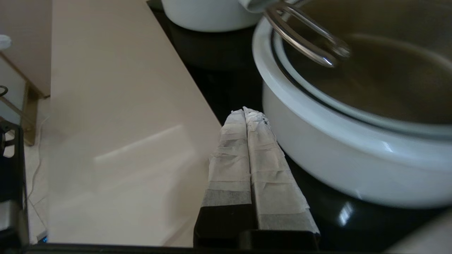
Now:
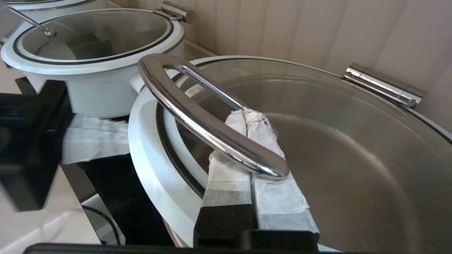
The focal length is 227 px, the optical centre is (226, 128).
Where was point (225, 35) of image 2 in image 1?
out of view
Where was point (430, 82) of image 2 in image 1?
out of view
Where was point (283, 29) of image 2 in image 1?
out of view
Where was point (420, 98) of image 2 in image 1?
out of view
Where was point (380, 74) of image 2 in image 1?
out of view
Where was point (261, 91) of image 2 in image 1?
out of view
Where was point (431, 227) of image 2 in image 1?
out of view
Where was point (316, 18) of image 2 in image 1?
out of view
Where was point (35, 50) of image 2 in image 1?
out of view
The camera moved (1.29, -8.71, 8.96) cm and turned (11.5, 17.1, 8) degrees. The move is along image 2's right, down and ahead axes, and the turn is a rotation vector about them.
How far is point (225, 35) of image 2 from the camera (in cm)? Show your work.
In image 1: out of view, so can't triangulate
Estimated depth ≈ 55.8 cm
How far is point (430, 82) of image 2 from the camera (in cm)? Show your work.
In image 1: out of view, so can't triangulate
Estimated depth ≈ 30.8 cm
